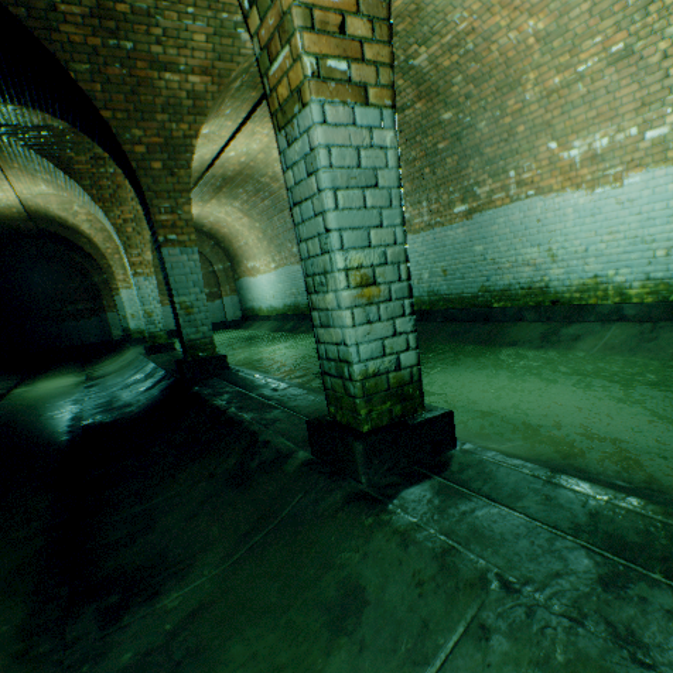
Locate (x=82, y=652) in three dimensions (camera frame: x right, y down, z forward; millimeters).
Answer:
(-1060, 1335, 1903)

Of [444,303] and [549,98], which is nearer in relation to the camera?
[549,98]

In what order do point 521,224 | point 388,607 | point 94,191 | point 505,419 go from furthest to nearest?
1. point 94,191
2. point 521,224
3. point 505,419
4. point 388,607

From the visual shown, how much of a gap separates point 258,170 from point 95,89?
23.4 feet

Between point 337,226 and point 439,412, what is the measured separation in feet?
3.66

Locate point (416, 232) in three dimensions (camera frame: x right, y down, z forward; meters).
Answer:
(1.69, -2.11, 9.46)

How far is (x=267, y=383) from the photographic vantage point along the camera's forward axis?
532 centimetres

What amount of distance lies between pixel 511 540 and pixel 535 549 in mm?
94

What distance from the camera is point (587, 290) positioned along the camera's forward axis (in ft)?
20.6

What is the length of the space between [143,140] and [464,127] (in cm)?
478

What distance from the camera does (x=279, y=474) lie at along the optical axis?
107 inches

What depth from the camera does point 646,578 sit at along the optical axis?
123 centimetres

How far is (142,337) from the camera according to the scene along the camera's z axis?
15.7 meters

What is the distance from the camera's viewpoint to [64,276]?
762 inches

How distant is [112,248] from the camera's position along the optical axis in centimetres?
1519

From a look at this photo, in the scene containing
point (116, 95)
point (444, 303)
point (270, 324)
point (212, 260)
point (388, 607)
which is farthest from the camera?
point (212, 260)

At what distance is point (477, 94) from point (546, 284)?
3.04m

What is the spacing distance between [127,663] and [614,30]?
7053 millimetres

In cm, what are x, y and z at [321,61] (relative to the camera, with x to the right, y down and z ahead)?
(-5, -120, 213)

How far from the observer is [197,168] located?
12.1m

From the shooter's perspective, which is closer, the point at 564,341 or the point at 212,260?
the point at 564,341

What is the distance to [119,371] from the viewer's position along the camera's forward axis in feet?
37.4
